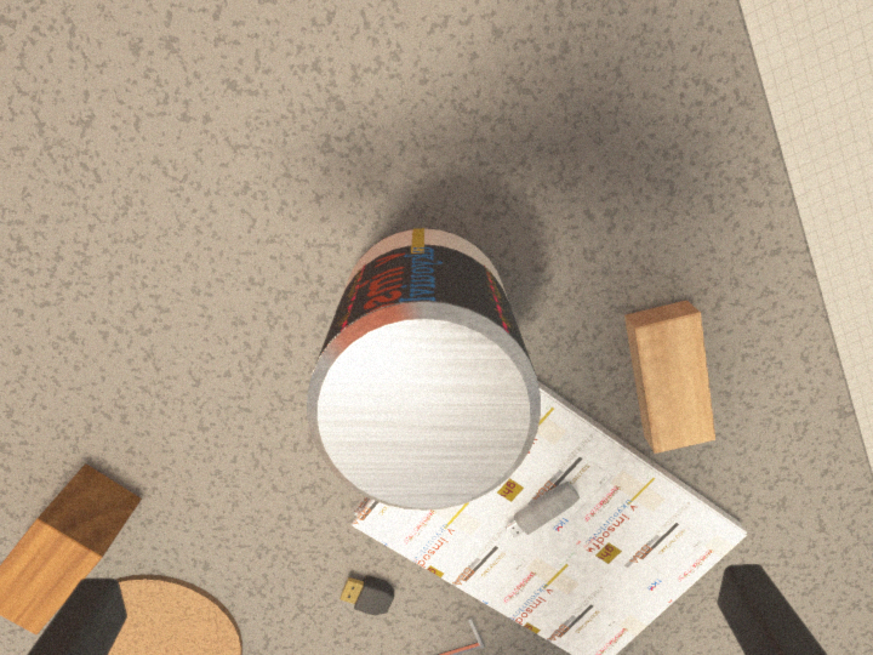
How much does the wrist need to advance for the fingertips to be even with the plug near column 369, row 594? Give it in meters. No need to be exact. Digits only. 0.18
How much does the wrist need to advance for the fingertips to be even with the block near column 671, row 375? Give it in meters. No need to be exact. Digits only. 0.18
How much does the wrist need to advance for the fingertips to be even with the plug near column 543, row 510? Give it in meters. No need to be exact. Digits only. 0.18
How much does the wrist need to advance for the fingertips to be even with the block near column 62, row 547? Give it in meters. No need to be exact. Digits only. 0.15
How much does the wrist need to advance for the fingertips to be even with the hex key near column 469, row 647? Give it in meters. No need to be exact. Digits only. 0.19
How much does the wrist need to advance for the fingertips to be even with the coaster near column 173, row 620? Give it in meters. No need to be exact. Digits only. 0.19
